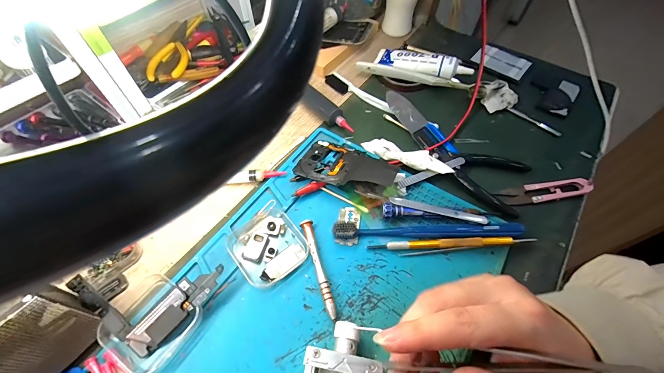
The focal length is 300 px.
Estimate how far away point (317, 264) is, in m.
0.271
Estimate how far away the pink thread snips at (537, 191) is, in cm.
32.2
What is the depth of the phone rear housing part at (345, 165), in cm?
32.7
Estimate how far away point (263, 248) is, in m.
0.279
